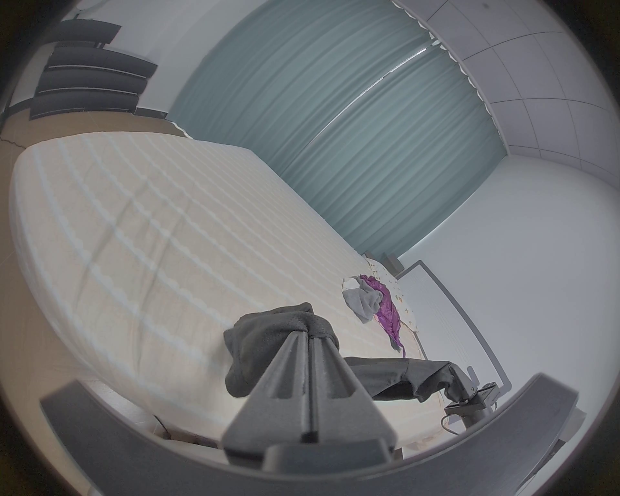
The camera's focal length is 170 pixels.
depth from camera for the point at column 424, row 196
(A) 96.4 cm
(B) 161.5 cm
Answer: B
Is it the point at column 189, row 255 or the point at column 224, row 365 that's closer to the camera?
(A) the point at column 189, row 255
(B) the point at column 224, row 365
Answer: B
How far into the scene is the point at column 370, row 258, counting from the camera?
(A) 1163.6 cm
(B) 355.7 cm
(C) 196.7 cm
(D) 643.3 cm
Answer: C
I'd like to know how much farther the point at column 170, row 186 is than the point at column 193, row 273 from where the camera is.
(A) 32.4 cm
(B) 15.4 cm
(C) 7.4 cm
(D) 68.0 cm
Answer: C
